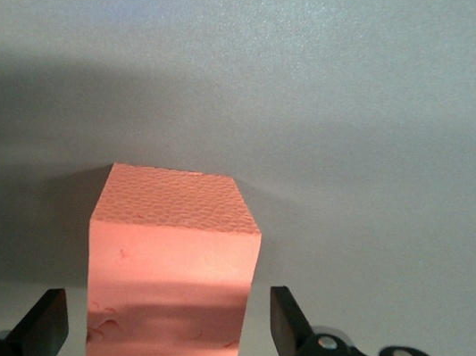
> How far must I translate sideways so my jaws align with the orange block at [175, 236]? Measure in m.
Right by 0.005 m.
> Determine the vertical component, in the gripper camera image, of the orange block's offset from the gripper's pointing line.
A. down by 0.041 m B. up by 0.041 m
B.
